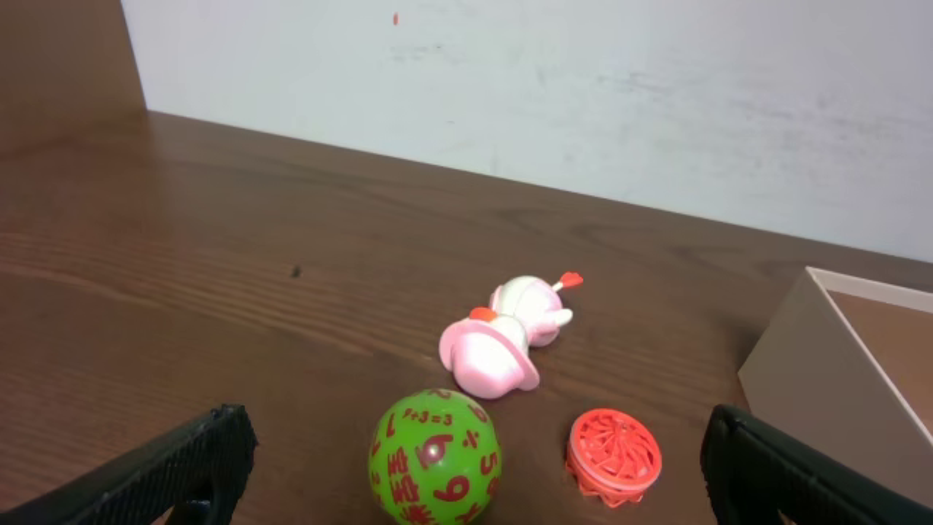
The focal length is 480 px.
The gripper must shift which way to line up with the box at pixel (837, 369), left or right?
right
The gripper must shift which way to line up with the pink duck toy, left or right?
right
The gripper must shift which way to line up with the green numbered ball, left or right?
left
what is distance of the green numbered ball to the camera
Use inches.
8.2
How far ahead of the fingertips, along the approach axis, is the pink duck toy? Use inches.
6.8
